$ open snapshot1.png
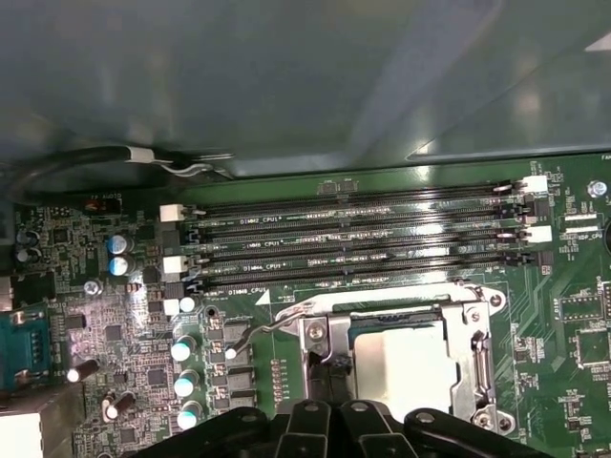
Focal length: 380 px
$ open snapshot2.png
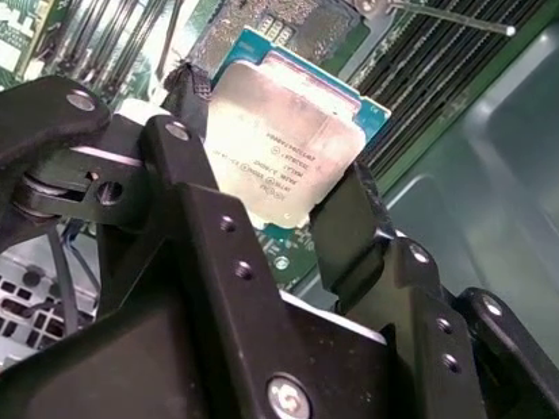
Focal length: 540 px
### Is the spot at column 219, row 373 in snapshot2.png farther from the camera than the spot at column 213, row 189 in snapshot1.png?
No.

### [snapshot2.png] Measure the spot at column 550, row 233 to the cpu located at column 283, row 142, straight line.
98 millimetres.

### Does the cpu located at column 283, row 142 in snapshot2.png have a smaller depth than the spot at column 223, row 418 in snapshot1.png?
No.

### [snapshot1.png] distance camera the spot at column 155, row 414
166 millimetres.

